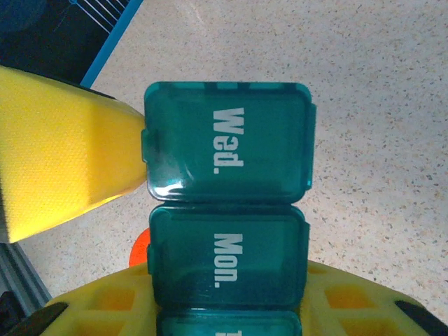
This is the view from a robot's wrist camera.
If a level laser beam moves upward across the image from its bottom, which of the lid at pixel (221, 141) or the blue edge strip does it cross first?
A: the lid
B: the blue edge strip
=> A
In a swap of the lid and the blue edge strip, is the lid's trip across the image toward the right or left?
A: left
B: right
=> A
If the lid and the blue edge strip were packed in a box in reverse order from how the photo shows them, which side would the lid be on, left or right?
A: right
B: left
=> B
